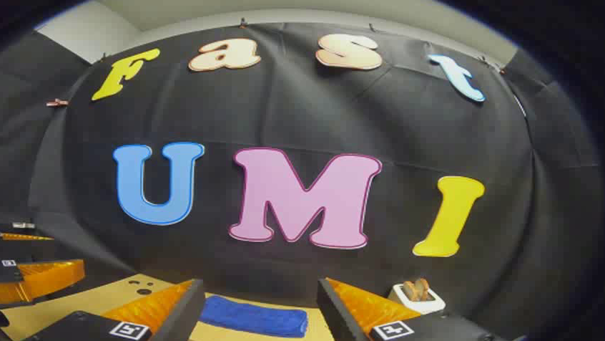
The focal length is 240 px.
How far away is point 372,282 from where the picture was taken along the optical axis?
1.987ft

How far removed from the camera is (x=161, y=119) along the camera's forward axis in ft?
2.275

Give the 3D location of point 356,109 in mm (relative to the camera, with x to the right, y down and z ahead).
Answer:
(184, -230, 726)

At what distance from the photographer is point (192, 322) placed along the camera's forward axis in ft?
0.290

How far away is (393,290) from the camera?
0.592 metres

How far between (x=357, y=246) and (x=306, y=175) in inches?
10.97

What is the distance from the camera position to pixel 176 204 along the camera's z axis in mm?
624

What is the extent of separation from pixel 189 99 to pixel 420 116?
31.85 inches

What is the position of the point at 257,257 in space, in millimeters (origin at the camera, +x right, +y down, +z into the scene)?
(-130, 292, 621)

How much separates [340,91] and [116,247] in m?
1.063

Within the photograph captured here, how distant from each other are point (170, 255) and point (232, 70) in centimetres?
79.4

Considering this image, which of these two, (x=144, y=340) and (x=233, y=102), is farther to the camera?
(x=233, y=102)

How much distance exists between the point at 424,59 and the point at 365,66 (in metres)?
0.320

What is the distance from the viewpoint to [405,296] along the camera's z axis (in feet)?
1.878

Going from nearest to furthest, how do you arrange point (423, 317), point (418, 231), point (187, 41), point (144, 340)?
point (144, 340) → point (423, 317) → point (418, 231) → point (187, 41)

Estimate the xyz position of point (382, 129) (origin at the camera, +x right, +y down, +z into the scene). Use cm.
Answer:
(26.2, -15.5, 69.8)

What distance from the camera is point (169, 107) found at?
0.710 metres

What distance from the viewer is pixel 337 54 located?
80.6 centimetres

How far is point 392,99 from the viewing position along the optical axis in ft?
2.385

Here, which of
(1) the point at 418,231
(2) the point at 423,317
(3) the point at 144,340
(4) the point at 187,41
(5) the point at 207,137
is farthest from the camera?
(4) the point at 187,41

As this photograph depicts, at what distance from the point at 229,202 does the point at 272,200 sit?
0.130 metres

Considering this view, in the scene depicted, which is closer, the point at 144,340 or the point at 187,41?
the point at 144,340

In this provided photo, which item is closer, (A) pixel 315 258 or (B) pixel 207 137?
(A) pixel 315 258
